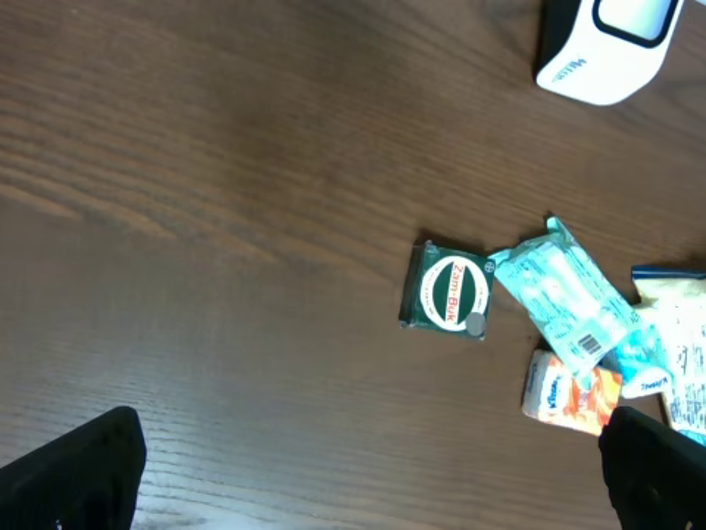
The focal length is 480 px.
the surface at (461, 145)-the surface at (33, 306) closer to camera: The surface at (33, 306)
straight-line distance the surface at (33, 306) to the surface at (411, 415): 0.271 m
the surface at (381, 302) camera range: 0.367 m
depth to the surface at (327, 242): 0.358 m
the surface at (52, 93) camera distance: 0.316 m
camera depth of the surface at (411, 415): 0.369 m
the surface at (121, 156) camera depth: 0.324 m
